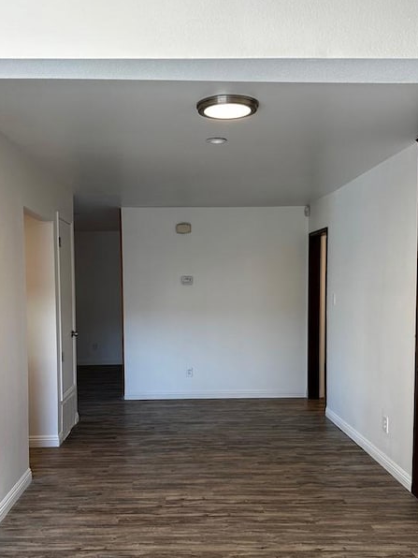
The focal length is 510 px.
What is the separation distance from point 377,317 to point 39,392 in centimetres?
303

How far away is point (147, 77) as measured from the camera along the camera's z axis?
1681mm

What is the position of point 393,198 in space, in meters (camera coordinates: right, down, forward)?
(1.40, -0.60, 4.00)

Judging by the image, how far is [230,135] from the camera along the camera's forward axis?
10.9 feet

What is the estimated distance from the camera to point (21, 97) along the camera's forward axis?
8.53 feet

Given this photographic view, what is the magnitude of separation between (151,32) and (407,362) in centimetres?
295

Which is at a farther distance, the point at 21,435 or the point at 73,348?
the point at 73,348

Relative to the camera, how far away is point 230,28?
157 centimetres

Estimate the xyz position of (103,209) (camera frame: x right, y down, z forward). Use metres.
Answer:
(-1.34, -0.87, 6.54)

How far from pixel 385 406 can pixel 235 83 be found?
281 centimetres

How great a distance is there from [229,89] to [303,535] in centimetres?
247

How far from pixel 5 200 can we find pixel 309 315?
4.28 m

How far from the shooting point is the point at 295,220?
6616mm

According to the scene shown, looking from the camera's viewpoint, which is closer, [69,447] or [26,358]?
[26,358]

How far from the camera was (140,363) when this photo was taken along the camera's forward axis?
654 centimetres

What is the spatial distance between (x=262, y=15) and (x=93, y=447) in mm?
3960

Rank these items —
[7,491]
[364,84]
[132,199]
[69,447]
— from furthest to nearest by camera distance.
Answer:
[132,199] > [69,447] > [7,491] > [364,84]

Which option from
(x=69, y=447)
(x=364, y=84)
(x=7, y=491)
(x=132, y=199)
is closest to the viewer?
(x=364, y=84)

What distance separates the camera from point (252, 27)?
158 centimetres

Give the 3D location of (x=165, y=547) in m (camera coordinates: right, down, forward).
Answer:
(-0.24, 1.51, 2.76)

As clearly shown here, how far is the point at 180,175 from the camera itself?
14.9 feet

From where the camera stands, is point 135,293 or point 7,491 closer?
point 7,491

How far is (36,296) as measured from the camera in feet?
15.0
